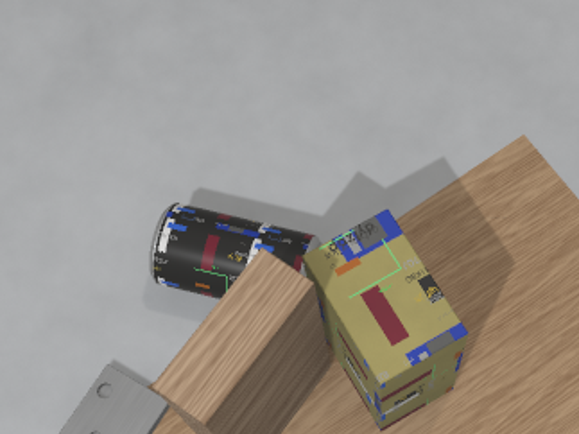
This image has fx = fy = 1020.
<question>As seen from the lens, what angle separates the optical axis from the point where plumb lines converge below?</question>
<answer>23 degrees</answer>
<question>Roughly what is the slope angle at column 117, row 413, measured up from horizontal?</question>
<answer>0 degrees</answer>
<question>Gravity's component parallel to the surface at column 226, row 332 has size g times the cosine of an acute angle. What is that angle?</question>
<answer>90 degrees</answer>
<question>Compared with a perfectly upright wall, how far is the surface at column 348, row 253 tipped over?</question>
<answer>90 degrees</answer>
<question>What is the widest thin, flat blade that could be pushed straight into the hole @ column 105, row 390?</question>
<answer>0.5 inches</answer>
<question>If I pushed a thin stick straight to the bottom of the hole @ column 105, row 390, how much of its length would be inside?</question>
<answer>0.2 inches</answer>
